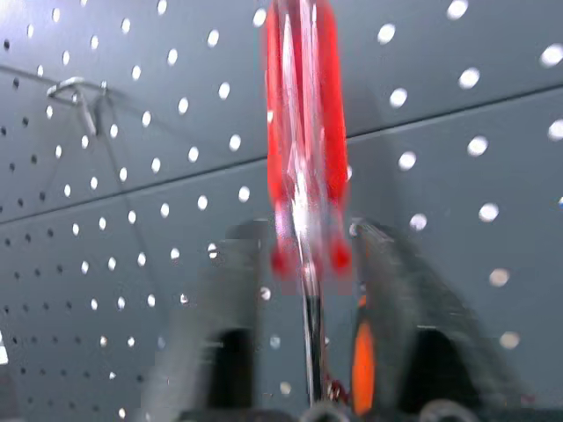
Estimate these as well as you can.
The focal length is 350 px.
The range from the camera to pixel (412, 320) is 6 cm.
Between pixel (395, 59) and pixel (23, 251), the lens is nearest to pixel (395, 59).
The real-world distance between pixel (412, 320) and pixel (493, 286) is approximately 9 cm.
